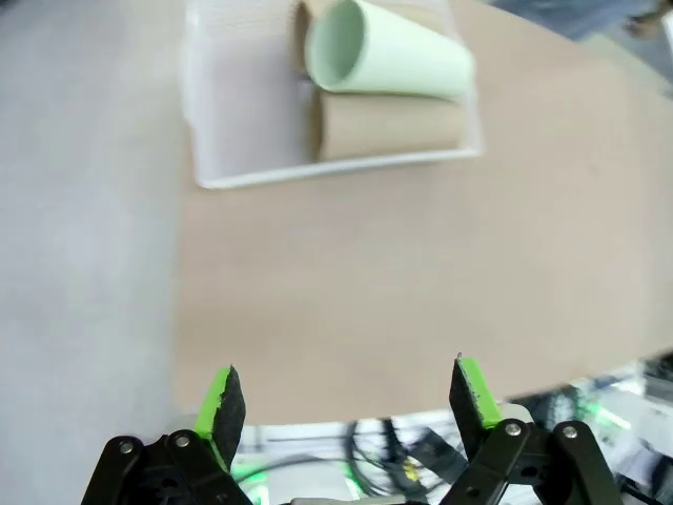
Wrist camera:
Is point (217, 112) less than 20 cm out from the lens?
no
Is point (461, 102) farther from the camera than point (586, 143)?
no
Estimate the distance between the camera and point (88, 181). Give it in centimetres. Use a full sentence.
Point (88, 181) lies at roughly 50.8 cm from the camera.
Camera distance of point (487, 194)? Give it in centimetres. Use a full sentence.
Relative to the camera, point (487, 194) sits at a depth of 47.1 cm.
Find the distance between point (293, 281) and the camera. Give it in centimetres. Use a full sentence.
The estimated depth of point (293, 281) from the camera is 41.6 cm.
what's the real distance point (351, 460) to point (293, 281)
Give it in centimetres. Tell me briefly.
Straight-line distance, point (351, 460) to point (293, 281): 34.8 cm.
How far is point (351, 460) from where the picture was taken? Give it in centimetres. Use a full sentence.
The camera sees point (351, 460) at a depth of 56.5 cm.
